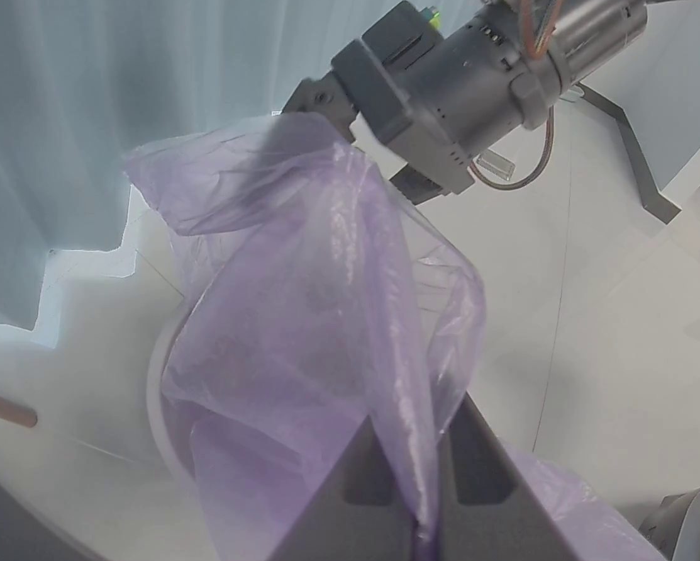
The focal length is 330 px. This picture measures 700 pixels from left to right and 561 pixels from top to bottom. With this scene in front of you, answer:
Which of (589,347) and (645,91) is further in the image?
(645,91)

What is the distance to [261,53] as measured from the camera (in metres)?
0.528

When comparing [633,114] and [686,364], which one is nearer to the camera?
[686,364]

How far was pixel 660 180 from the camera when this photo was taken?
0.865 metres

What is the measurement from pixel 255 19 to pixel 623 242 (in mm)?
1185

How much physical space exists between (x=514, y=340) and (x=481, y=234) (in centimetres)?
29.4

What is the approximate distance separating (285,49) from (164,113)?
0.989ft

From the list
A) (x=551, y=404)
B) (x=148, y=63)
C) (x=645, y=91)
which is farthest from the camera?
(x=645, y=91)

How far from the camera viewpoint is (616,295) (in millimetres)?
700

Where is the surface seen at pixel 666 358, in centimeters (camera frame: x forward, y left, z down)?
(59.5, -78.0, 25.1)

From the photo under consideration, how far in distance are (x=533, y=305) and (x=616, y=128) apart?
61.84 inches

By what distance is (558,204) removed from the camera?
88.4 centimetres

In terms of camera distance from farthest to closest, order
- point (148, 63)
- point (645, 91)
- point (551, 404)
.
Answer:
1. point (645, 91)
2. point (551, 404)
3. point (148, 63)

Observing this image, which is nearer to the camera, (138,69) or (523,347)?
(138,69)

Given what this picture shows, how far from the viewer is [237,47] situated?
0.511 m

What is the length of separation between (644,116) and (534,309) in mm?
1479

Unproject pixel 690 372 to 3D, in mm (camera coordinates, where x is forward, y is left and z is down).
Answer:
(572, -862, 306)

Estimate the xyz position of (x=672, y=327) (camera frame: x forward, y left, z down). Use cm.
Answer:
(64.5, -87.2, 18.7)

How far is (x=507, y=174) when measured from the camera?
0.883 m

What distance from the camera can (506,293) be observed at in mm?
703

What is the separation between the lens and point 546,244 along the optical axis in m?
0.787

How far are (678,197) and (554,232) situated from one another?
2.151 ft

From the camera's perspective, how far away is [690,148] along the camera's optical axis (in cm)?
70.8
